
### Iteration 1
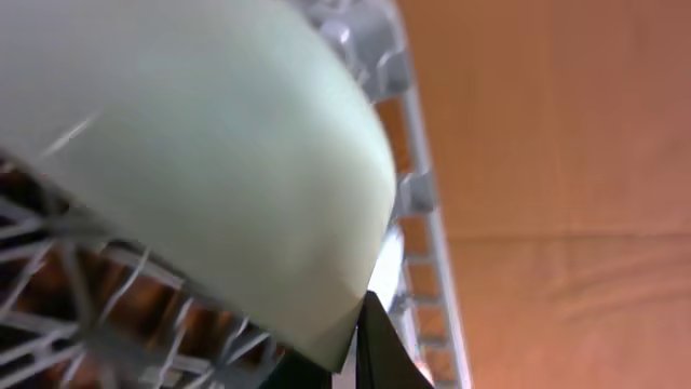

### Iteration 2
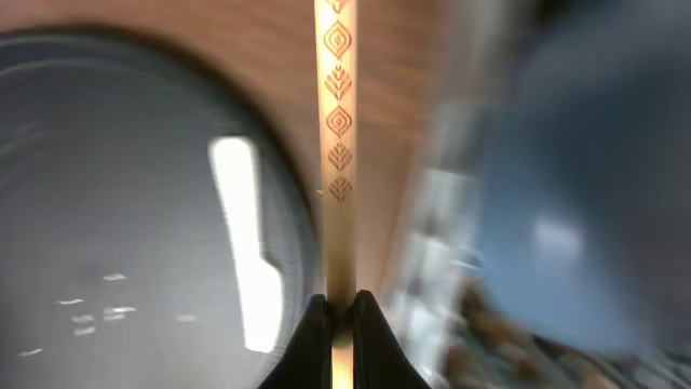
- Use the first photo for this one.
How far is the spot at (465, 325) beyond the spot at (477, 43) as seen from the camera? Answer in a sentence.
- The depth gap between the spot at (477, 43) and the farther spot at (465, 325) is 0.097 m.
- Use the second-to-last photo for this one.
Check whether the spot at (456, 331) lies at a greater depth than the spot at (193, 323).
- Yes
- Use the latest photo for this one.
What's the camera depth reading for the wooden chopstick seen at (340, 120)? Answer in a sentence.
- The distance between the camera and the wooden chopstick seen at (340, 120) comes out to 0.070 m.
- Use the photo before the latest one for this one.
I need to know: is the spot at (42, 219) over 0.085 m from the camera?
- Yes
